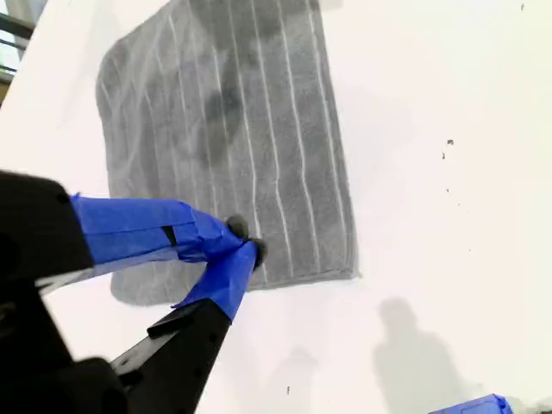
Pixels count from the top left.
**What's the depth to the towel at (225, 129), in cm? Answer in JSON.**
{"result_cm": 32.8}

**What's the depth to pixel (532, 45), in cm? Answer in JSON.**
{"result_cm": 21.0}

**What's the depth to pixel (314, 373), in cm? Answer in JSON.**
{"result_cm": 26.6}

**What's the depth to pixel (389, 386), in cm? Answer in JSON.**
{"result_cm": 23.9}

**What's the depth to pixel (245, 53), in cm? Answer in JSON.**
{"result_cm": 32.3}

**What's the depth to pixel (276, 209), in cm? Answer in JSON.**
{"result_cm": 29.3}

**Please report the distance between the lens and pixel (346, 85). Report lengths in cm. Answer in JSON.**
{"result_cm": 27.1}

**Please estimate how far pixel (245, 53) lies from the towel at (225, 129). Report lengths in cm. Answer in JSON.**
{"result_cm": 6.4}

